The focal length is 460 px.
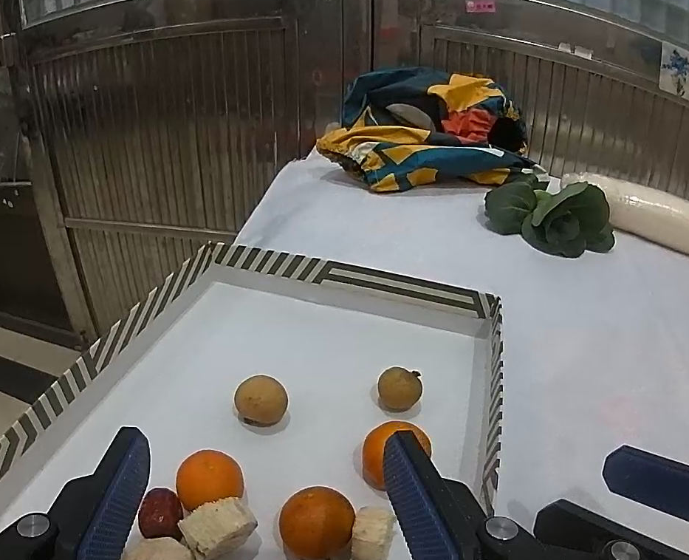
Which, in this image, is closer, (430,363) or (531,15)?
(430,363)

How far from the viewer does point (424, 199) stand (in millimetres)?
549

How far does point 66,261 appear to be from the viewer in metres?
1.047

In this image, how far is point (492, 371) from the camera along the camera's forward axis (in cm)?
25.9

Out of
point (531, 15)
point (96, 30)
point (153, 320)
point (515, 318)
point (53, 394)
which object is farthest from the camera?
point (96, 30)

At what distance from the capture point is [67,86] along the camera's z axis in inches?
31.23

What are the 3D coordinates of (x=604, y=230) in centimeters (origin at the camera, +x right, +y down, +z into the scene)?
(31.4, -6.6, 48.0)

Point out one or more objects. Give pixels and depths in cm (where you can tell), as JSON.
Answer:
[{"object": "white radish", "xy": [670, 221]}, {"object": "striped-rim tray", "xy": [345, 276], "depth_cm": 33.0}, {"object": "green leafy vegetable", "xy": [555, 210], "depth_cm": 45.1}]

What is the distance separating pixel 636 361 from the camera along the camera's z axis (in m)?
0.312

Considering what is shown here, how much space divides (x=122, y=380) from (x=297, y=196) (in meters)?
0.346

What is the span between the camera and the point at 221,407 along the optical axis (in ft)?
0.811

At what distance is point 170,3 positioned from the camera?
2.214ft

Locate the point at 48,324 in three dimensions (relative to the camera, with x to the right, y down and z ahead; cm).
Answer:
(-105.6, 14.1, 137.9)

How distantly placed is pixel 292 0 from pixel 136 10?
305mm

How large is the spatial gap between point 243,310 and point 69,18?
833 mm

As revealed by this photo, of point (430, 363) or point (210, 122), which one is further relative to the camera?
point (210, 122)

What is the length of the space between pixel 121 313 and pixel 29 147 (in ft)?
1.694

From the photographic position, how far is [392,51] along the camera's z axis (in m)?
0.673
